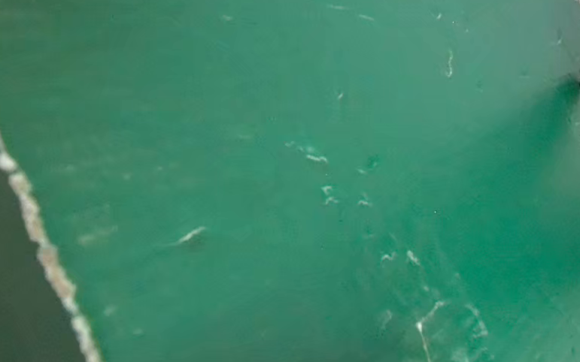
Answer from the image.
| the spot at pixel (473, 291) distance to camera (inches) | 5.7 |
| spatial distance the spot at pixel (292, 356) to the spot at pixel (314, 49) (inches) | 3.1 |
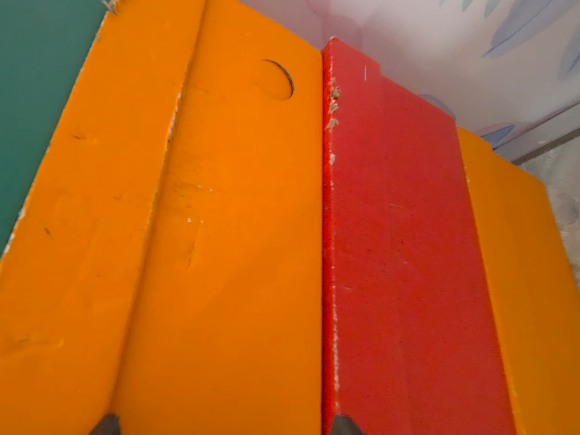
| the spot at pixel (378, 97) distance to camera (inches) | 8.7 |
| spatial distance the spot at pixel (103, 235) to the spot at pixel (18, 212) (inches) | 1.1 |
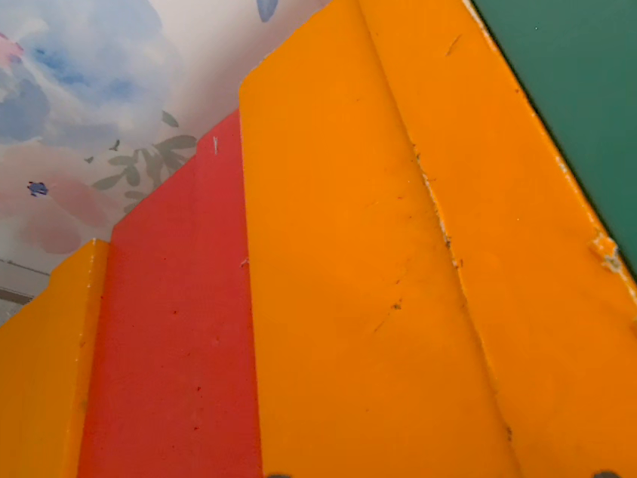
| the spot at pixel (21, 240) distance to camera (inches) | 16.5 |
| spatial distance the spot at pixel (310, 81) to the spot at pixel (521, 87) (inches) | 4.4 |
